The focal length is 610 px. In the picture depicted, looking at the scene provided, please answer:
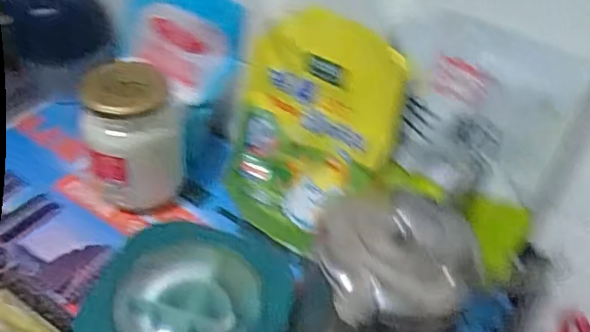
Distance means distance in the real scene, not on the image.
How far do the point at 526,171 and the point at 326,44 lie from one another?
17.6 cm

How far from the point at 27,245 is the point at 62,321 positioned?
85 millimetres

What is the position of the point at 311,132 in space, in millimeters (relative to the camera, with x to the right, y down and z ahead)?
(14, -28, 511)

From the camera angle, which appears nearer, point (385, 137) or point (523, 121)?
point (523, 121)

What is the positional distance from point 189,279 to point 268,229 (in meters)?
0.123

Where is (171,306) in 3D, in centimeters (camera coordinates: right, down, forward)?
(-8.5, 9.7, 41.9)

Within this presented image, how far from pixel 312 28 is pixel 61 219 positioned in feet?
0.909

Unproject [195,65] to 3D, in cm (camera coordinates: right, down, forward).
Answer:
(-9.9, -10.0, 60.1)

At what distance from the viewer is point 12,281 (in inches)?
19.27

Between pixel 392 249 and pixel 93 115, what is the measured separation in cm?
26.1

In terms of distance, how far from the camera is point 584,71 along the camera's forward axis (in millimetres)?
362

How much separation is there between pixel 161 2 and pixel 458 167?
0.318 metres

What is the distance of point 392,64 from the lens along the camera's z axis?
435 millimetres

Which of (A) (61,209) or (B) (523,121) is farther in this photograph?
(A) (61,209)

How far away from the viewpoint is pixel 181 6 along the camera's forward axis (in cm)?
56.6

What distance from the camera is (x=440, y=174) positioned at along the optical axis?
47.0 centimetres

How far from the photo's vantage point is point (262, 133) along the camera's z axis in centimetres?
53.7

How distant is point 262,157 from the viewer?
0.537 m

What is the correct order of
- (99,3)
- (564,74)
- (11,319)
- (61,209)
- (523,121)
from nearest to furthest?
(564,74)
(523,121)
(11,319)
(61,209)
(99,3)

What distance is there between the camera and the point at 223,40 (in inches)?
22.04

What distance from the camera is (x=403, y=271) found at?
0.367 meters

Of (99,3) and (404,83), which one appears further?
(99,3)

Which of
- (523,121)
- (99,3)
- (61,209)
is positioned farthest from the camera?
(99,3)
